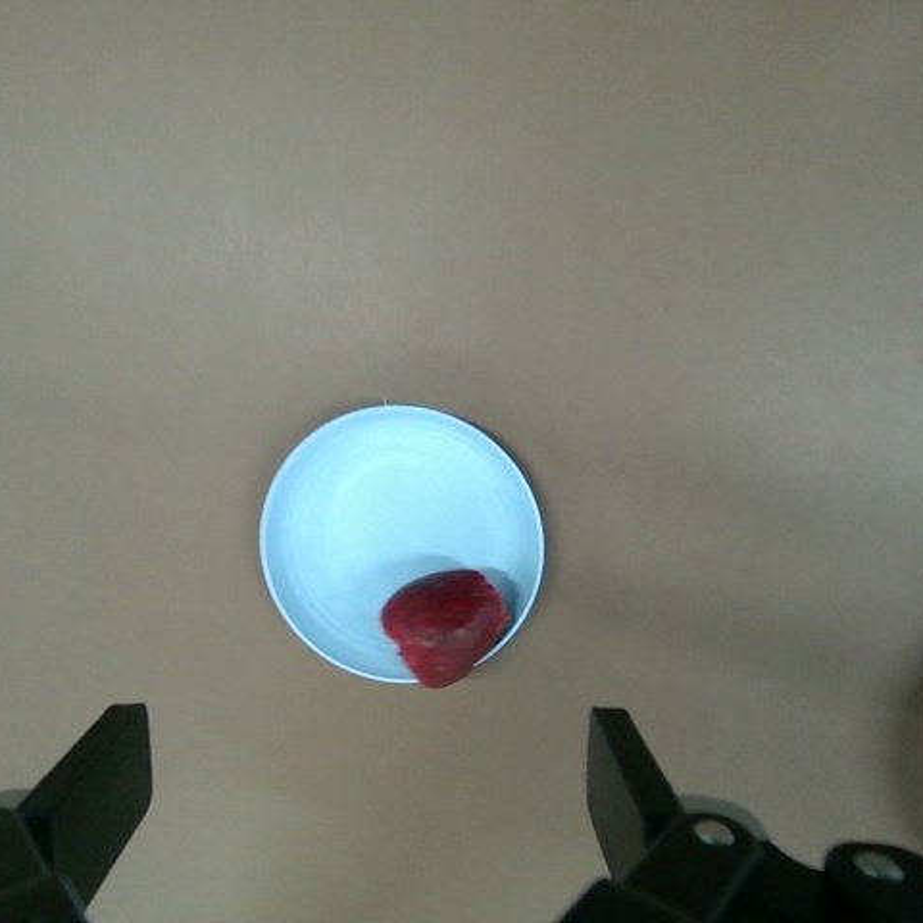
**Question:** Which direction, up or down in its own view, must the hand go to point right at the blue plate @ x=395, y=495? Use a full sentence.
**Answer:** For the jaws to point directly at the blue plate @ x=395, y=495, the camera frame direction is up.

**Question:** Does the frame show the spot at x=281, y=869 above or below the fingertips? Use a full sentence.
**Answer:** The spot at x=281, y=869 appears below the fingertips in the frame.

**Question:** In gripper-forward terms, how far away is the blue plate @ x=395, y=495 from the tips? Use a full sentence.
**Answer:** The fingertips would draw even with the blue plate @ x=395, y=495 after a forward move of 0.373 m.

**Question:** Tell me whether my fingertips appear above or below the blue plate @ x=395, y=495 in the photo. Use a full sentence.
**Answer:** In the photo, the fingertips are below the blue plate @ x=395, y=495.

